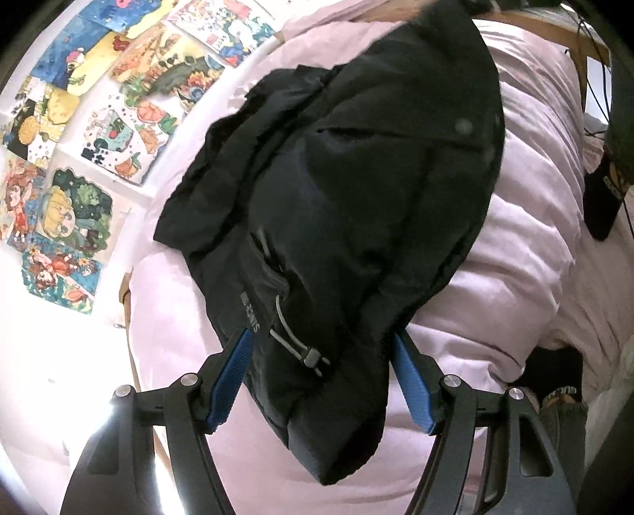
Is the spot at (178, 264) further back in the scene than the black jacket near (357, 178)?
Yep
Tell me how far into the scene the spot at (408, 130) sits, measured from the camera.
11.9 cm
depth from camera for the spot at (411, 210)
11.5 cm
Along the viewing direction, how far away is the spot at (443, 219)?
10.7 cm
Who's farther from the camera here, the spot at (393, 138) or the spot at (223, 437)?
The spot at (223, 437)
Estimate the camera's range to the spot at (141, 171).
57.4 cm
